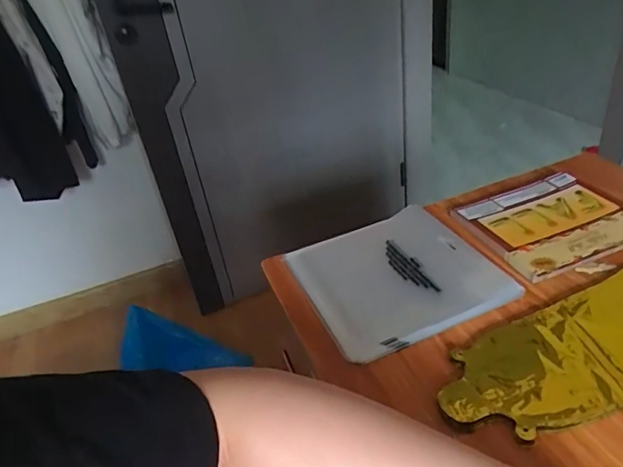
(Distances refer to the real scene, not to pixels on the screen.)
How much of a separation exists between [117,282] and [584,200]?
1.544m

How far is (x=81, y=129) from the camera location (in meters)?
1.385

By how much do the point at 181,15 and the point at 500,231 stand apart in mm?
838

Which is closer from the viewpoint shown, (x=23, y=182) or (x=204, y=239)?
(x=23, y=182)

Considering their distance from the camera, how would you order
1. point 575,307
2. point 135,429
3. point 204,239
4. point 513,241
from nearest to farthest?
point 135,429
point 575,307
point 513,241
point 204,239

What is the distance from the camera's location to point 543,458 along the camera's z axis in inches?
14.72

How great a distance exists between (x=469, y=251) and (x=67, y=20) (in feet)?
3.796

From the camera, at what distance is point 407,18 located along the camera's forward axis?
1365mm

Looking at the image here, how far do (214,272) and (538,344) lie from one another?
1.384m

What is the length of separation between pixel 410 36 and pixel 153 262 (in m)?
1.129

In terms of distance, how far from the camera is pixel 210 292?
5.764ft

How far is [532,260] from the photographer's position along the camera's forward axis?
1.770 feet

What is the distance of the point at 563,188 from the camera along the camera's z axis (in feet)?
2.139

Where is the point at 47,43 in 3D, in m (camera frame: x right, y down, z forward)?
(-0.643, -0.463, 1.225)

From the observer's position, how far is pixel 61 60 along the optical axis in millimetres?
1260

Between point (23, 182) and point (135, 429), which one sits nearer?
point (135, 429)

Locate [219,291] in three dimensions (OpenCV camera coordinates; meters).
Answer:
(-0.326, 0.204, 1.745)

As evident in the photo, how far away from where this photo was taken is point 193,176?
4.897ft

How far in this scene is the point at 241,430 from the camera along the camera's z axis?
319 mm

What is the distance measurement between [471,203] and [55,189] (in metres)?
1.147

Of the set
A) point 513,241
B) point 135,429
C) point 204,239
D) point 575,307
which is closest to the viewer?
point 135,429

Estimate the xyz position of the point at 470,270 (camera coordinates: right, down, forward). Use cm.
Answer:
(17.9, 4.2, 54.0)

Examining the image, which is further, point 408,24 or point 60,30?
point 408,24
